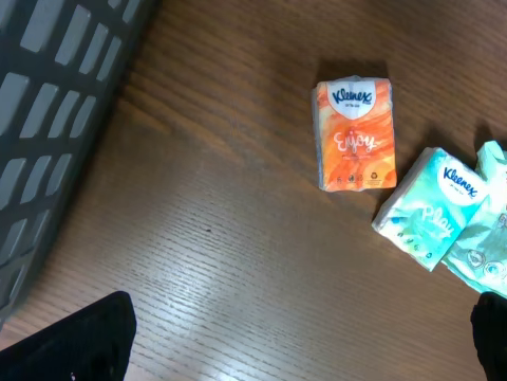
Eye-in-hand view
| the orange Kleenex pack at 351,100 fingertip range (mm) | 168 |
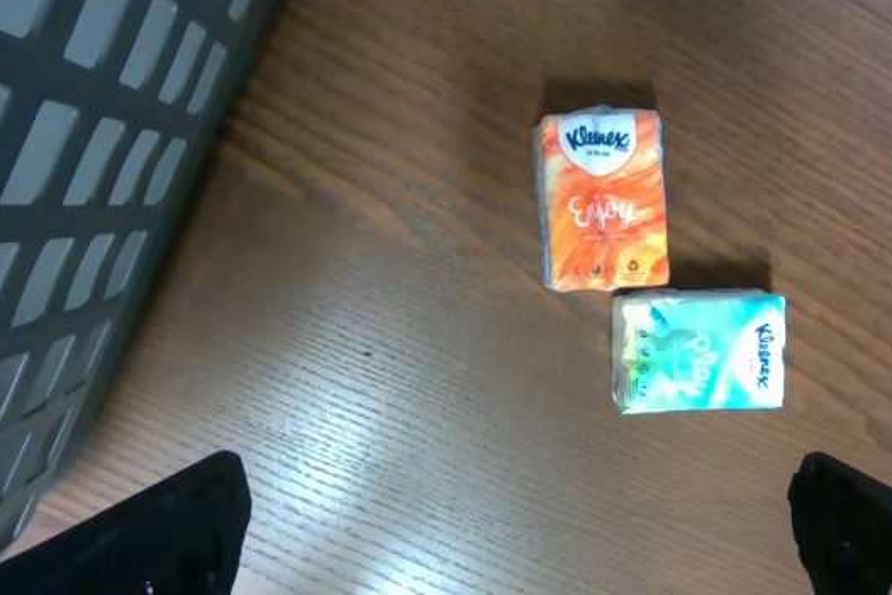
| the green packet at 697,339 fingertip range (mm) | 162 |
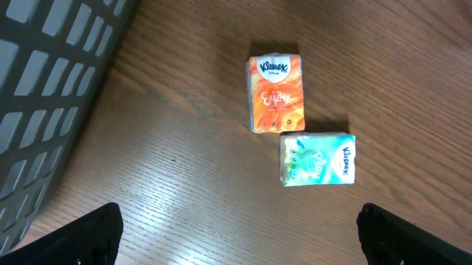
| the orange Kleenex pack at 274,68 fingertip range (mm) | 168 |
